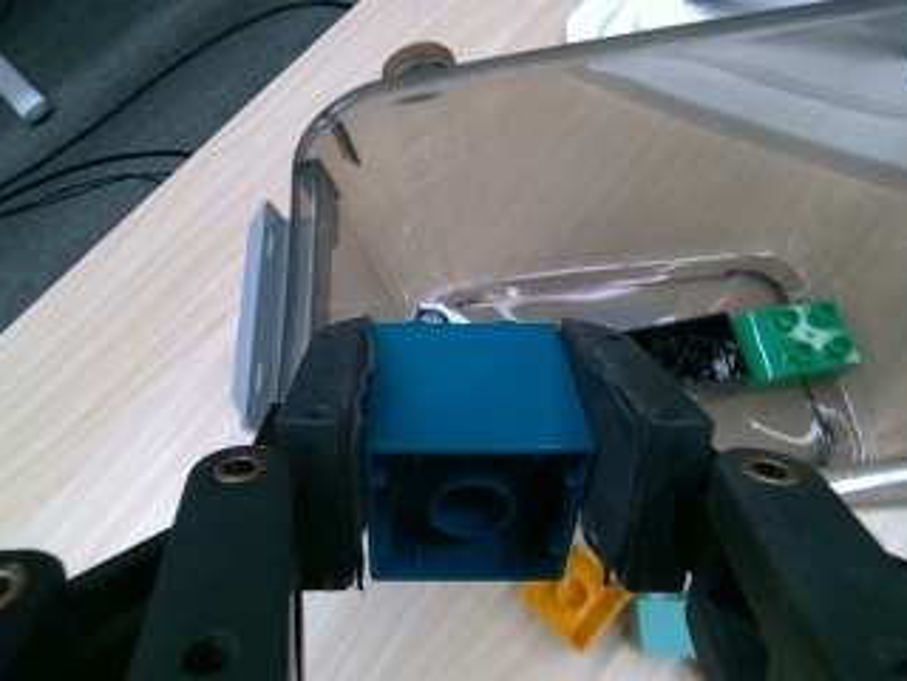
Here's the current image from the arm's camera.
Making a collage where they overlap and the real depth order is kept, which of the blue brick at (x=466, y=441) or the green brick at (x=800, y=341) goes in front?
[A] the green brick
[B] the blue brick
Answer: B
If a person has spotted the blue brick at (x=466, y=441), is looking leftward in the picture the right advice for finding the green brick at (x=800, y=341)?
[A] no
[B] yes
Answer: A
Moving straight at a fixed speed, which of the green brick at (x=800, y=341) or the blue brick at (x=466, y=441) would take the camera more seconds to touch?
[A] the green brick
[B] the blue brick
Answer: A
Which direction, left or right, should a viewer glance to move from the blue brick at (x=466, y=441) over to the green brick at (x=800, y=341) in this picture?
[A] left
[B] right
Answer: B
